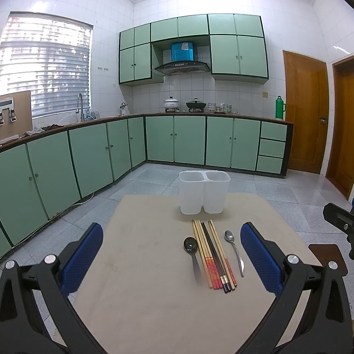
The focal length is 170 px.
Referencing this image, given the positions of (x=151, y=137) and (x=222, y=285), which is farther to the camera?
(x=151, y=137)

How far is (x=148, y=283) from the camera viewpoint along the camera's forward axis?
288mm

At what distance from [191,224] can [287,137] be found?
6.717 ft

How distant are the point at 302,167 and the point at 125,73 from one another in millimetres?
3433

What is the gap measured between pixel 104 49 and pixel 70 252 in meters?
2.929

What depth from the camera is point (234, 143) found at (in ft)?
6.929

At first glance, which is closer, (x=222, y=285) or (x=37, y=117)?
(x=222, y=285)

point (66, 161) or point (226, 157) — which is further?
point (226, 157)

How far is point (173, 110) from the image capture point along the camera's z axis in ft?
8.049

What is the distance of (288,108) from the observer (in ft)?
6.830

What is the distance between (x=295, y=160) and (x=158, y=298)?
297.6 centimetres

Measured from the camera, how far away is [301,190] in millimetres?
1685

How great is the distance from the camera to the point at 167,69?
2.139 metres

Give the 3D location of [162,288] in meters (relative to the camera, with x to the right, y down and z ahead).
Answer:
(-0.028, 0.221, 0.277)

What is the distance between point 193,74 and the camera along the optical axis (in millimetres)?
2408

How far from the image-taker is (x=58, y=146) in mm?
1140

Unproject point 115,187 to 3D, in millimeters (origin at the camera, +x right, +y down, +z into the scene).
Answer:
(-719, 121, 1853)
